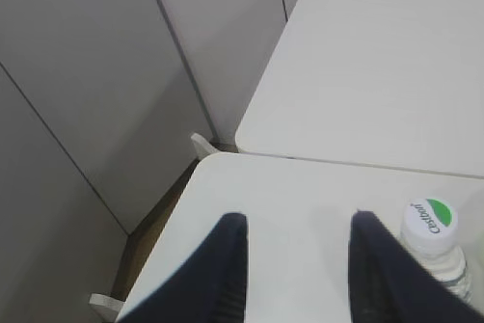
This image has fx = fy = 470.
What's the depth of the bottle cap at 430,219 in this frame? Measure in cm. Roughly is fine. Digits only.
28
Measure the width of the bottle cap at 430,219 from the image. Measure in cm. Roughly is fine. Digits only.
3
